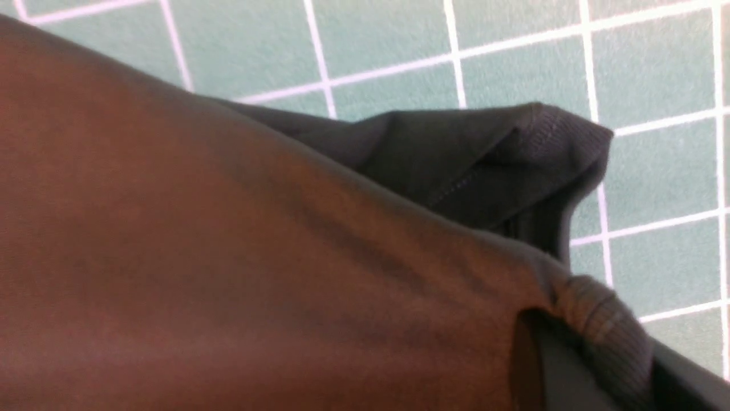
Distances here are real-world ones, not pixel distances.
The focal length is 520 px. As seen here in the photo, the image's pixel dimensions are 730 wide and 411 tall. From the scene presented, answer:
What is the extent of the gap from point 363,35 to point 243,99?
0.045 metres

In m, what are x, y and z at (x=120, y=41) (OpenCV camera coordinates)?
(-0.084, -0.057, 0.171)

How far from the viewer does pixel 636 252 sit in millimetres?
195

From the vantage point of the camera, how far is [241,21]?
0.170 meters

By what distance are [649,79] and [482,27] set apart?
0.202ft

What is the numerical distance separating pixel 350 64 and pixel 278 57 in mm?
24

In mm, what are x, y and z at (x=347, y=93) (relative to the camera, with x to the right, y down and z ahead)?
(-10, -41, 177)

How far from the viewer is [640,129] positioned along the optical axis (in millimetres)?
184

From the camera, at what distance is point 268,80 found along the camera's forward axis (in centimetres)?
17.5

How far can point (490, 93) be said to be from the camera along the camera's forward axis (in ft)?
0.587

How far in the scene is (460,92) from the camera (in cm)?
17.8

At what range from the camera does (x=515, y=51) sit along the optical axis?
0.577ft

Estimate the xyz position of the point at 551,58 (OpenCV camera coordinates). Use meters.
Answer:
(0.060, -0.053, 0.177)

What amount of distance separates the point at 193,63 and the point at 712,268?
0.666 ft

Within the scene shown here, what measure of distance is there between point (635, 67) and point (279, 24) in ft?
0.399

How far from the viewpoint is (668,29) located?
176mm

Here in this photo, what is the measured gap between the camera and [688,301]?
20.1cm

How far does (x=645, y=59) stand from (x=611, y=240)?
0.064 meters
